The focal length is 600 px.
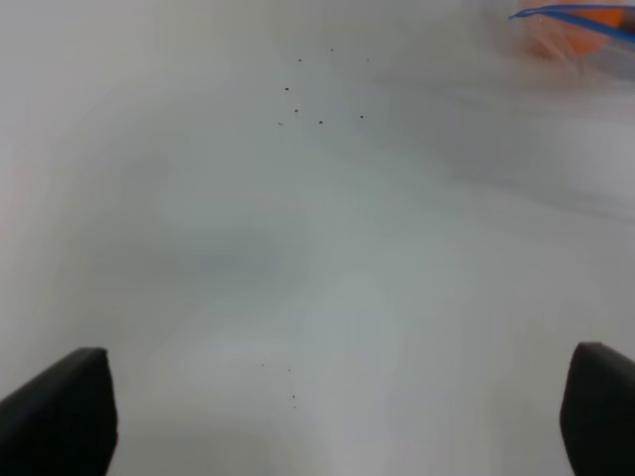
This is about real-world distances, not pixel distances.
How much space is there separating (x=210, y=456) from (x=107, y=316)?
0.382 feet

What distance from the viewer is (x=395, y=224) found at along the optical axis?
16.47 inches

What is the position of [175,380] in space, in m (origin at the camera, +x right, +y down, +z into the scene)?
(-0.082, 0.085, 0.353)

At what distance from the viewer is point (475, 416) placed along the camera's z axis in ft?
1.091

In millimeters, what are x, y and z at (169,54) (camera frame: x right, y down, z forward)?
(-134, -164, 553)

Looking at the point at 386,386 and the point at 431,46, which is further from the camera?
the point at 431,46

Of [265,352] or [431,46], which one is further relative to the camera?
[431,46]

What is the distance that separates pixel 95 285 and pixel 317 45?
0.296m

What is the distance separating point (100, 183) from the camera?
45.6 centimetres

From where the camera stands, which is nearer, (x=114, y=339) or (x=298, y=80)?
(x=114, y=339)

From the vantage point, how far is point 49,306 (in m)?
0.389

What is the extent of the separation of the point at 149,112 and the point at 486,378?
1.108ft

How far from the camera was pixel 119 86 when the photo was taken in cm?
52.6

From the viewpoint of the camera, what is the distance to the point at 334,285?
0.389m

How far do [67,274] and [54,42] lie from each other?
27.7cm

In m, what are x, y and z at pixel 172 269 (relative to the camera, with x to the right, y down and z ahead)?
(-0.096, 0.023, 0.403)

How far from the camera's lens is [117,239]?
1.384ft

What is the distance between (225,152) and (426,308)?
7.95 inches

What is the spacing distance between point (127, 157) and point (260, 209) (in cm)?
12.2

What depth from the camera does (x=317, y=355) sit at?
0.359 meters

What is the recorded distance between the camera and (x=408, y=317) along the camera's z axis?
0.372 m
